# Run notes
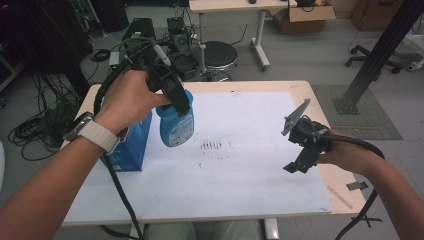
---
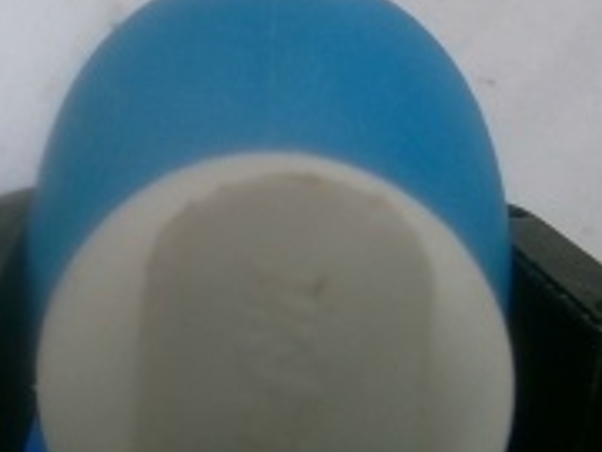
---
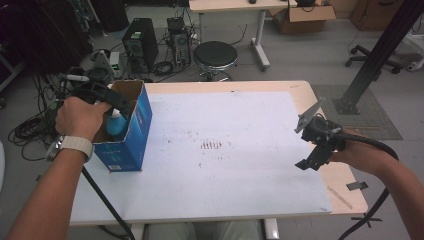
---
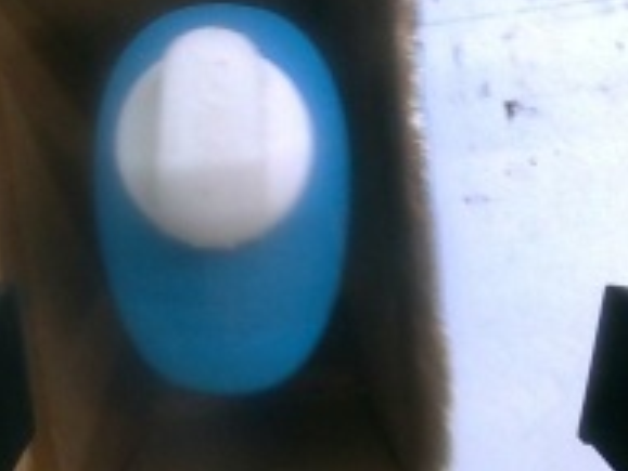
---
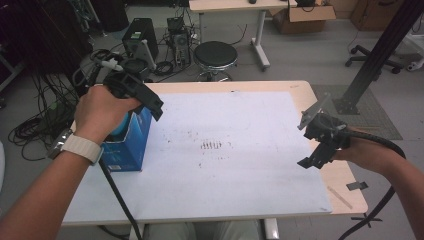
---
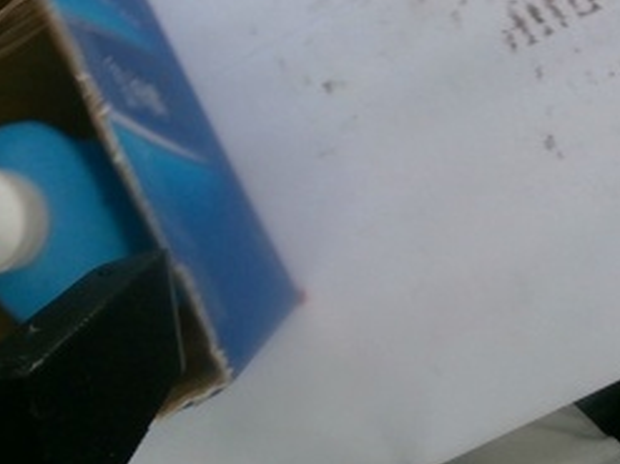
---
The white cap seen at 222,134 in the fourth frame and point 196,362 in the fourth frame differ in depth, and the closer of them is the white cap seen at 222,134 in the fourth frame.
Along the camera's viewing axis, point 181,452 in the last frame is 37.1 cm out.
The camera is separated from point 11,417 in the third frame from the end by 8.8 cm.
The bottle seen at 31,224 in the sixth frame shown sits 17.8 cm from the camera.
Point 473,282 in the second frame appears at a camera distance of 7.2 cm.
